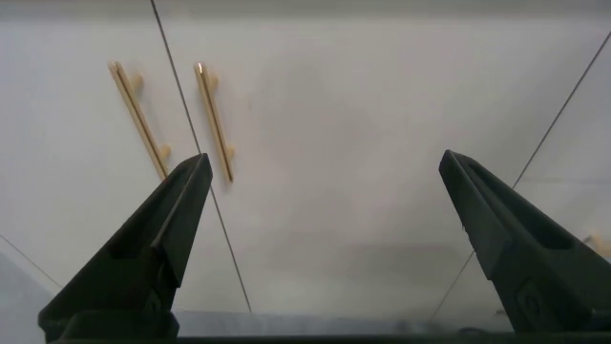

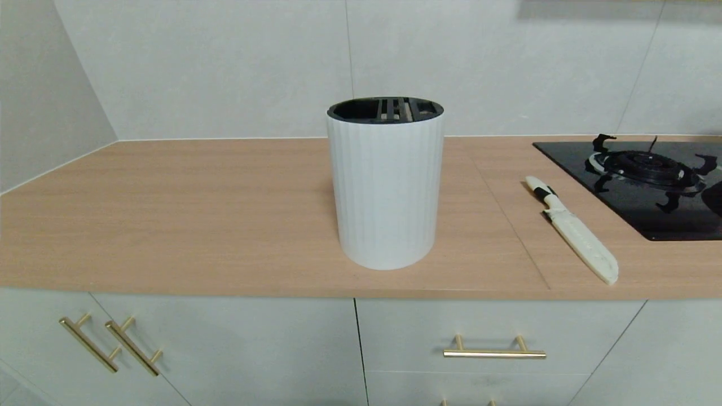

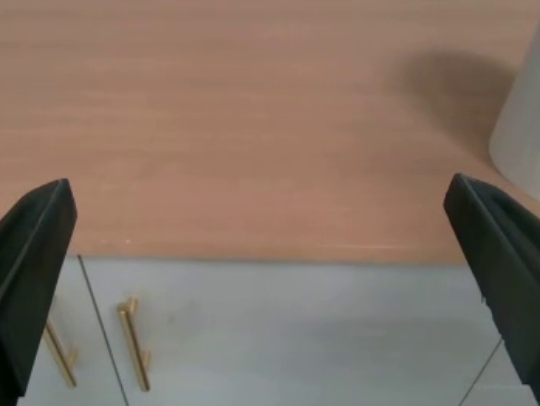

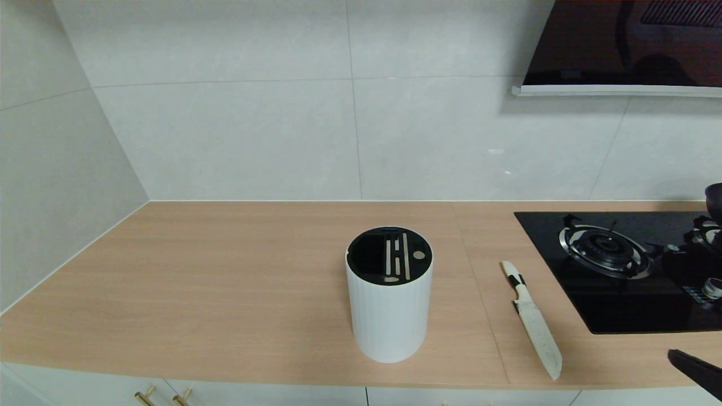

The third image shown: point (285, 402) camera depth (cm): 60.7
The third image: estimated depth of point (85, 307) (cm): 45.5
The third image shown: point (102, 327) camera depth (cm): 48.0
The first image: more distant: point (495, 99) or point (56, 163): point (56, 163)
